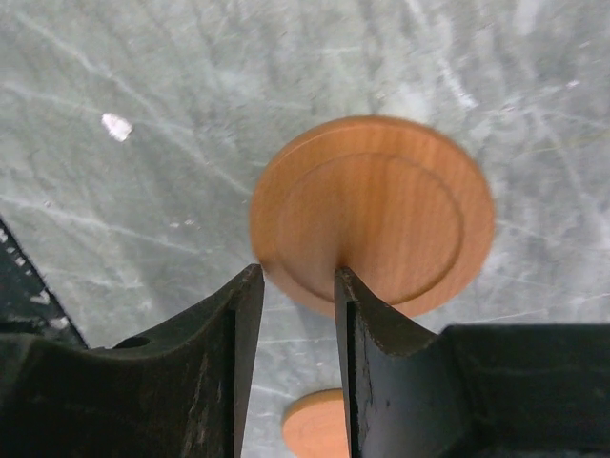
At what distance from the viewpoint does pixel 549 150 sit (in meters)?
0.121

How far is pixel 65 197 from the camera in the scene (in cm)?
15.3

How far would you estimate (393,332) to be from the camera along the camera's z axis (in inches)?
3.12

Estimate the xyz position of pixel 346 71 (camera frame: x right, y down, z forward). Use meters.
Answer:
(0.011, -0.047, 0.114)

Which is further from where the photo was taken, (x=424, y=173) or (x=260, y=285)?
(x=260, y=285)

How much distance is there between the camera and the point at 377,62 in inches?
4.42

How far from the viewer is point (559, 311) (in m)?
0.159

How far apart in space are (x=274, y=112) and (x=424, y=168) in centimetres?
5.3

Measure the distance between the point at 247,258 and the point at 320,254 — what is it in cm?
3.3

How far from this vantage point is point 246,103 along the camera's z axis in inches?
4.86

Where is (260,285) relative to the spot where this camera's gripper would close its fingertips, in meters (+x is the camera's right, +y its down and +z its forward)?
(-0.018, 0.007, 0.001)

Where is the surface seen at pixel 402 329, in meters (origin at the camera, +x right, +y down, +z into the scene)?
(0.020, 0.023, 0.082)

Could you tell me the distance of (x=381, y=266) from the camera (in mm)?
149

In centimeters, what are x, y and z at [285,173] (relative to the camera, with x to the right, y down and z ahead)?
(-0.9, -1.9, 13.3)

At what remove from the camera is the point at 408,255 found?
0.144 metres

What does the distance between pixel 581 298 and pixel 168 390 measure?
0.165 m

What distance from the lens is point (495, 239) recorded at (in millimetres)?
142

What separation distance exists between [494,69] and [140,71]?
0.362 feet

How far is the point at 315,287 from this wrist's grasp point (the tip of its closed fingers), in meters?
0.015

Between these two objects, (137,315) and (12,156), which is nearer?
(12,156)

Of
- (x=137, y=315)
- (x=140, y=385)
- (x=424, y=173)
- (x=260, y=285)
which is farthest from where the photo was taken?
(x=137, y=315)

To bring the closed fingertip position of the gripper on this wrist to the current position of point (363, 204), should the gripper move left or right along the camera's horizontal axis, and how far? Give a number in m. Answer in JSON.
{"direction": "right", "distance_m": 0.022}

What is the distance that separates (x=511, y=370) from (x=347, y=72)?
10.2cm

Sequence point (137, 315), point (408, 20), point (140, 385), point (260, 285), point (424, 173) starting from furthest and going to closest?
1. point (137, 315)
2. point (260, 285)
3. point (424, 173)
4. point (408, 20)
5. point (140, 385)

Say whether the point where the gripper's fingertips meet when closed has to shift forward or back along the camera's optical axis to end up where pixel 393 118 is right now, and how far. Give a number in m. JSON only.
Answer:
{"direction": "back", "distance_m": 0.029}

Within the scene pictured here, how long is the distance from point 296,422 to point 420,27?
0.683 feet

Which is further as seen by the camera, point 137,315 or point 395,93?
point 137,315
